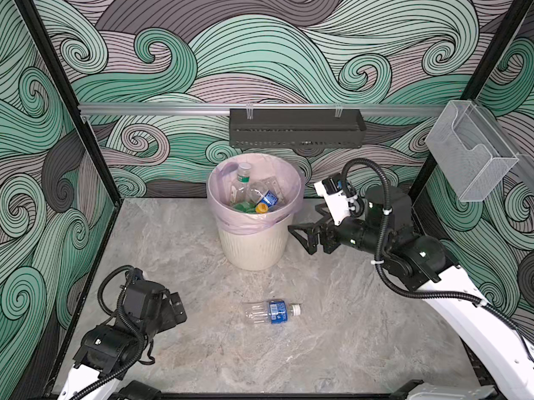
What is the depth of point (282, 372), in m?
0.82
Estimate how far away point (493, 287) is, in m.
0.87
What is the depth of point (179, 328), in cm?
89.0
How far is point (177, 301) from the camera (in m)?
0.69
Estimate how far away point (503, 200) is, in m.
0.83
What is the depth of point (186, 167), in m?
1.18
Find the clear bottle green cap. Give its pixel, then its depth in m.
(242, 194), 0.971 m
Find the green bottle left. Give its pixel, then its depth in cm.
(246, 207), 92.1 cm
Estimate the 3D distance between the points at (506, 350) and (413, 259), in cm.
15.7
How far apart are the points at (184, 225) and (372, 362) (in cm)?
75.4
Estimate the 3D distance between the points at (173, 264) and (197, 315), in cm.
20.6
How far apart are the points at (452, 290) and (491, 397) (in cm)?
19.7
